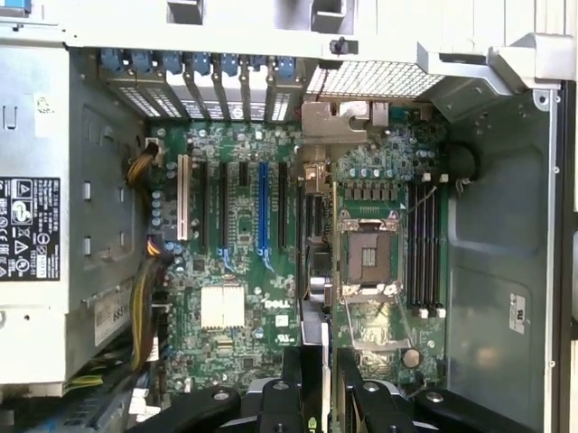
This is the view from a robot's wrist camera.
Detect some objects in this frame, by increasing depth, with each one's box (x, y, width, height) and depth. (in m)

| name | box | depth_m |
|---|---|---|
| black cable bundle | [130, 252, 43, 120] | 0.292 |
| black cable bundle | [126, 142, 33, 46] | 0.299 |
| black RAM slot | [219, 162, 9, 86] | 0.363 |
| black RAM slot | [199, 161, 11, 87] | 0.364 |
| green motherboard | [151, 108, 294, 284] | 0.366 |
| black RAM slot | [238, 161, 11, 26] | 0.368 |
| blue expansion slot | [257, 162, 17, 109] | 0.368 |
| black RAM slot | [277, 162, 11, 86] | 0.372 |
| black RAM slot | [295, 185, 10, 112] | 0.379 |
| black RAM slot | [305, 195, 8, 42] | 0.380 |
| black RAM slot | [313, 196, 11, 40] | 0.381 |
| CPU socket | [338, 211, 65, 92] | 0.389 |
| black RAM slot | [406, 184, 10, 125] | 0.391 |
| black RAM slot | [416, 185, 12, 123] | 0.393 |
| black RAM slot | [423, 185, 12, 131] | 0.393 |
| black RAM slot | [433, 189, 10, 119] | 0.395 |

